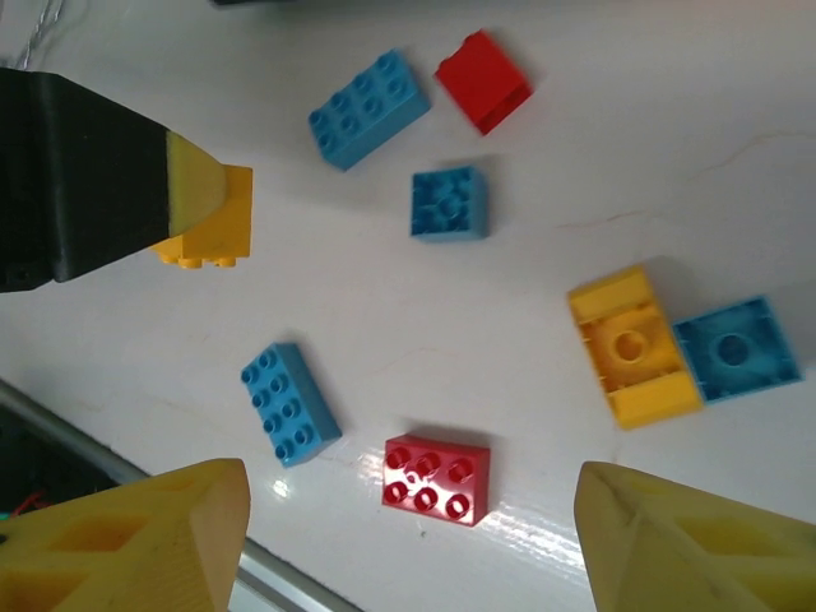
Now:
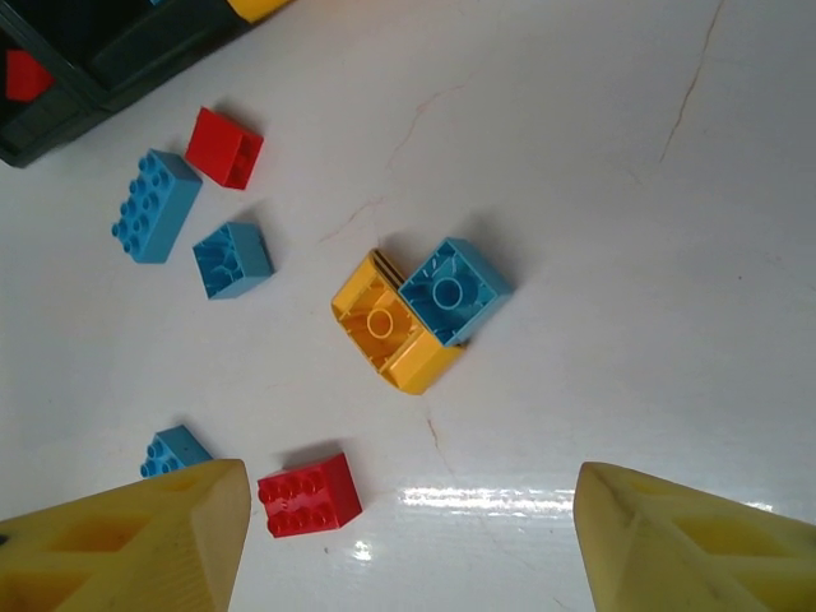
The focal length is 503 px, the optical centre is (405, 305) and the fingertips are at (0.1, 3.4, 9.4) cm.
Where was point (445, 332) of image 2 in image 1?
[712, 387]
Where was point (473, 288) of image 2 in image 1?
[768, 358]
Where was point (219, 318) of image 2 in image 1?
[398, 253]
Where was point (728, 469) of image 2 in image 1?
out of view
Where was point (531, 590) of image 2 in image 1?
out of view
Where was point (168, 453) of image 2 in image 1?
[281, 368]
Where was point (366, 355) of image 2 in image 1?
[597, 373]
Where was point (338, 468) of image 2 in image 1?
[483, 465]
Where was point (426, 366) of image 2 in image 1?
[663, 410]
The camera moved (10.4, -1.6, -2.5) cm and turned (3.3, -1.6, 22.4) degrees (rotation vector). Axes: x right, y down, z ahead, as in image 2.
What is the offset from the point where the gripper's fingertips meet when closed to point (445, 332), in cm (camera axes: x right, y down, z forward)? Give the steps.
Match in image 1: (712, 387)
Lens distortion: small
With the camera's turn undone = (712, 387) rotated by (-3.3, 1.6, -22.4) degrees = (747, 289)
Shift in x = 747 - 445 = 302 px
Pixels from centre = 747 - 405 = 342 px
Depth = (focal length × move right - pixels from centre × move ahead) / shift = (503 × 10.4 - 342 × (-2.5)) / 302 = (5231.2 - (-855)) / 302 = 6086.2 / 302 = 20.2 cm
Right of the camera = (x - centre x) × depth / focal length = (445 - 405) × 20.2 / 503 = 1.6 cm
Down from the camera = (y - centre y) × depth / focal length = (332 - 305) × 20.2 / 503 = 1.1 cm
From the fingertips = (right, down, depth) - fingertips = (1.6, 1.1, 20.2) - (0.1, 3.4, 9.4) = (1.5, -2.3, 10.8) cm
Would the fingertips close on that exact spot? no
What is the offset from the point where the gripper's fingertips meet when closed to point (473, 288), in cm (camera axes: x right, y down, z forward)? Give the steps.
Match in image 1: (768, 358)
Lens distortion: small
With the camera's turn undone = (768, 358) rotated by (-3.3, 1.6, -22.4) degrees = (788, 240)
Shift in x = 788 - 473 = 315 px
Pixels from centre = 788 - 405 = 383 px
Depth = (focal length × move right - pixels from centre × move ahead) / shift = (503 × 10.4 - 383 × (-2.5)) / 315 = (5231.2 - (-957.5)) / 315 = 6188.7 / 315 = 19.6 cm
Right of the camera = (x - centre x) × depth / focal length = (473 - 405) × 19.6 / 503 = 2.6 cm
Down from the camera = (y - centre y) × depth / focal length = (288 - 305) × 19.6 / 503 = -0.7 cm
From the fingertips = (right, down, depth) - fingertips = (2.6, -0.7, 19.6) - (0.1, 3.4, 9.4) = (2.5, -4.1, 10.2) cm
Would the fingertips close on that exact spot? no
